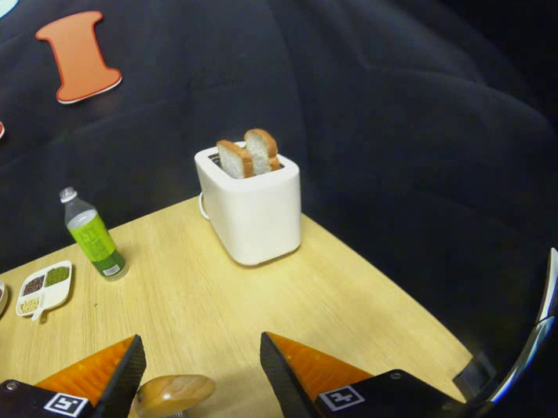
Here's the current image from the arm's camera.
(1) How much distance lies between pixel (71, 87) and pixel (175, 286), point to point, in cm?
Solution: about 54.0 centimeters
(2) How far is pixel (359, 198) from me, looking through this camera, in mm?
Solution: about 705 millimeters
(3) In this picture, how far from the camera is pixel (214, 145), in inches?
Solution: about 24.5 inches
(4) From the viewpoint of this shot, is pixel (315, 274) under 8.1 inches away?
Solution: no
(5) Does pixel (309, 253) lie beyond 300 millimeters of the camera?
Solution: yes
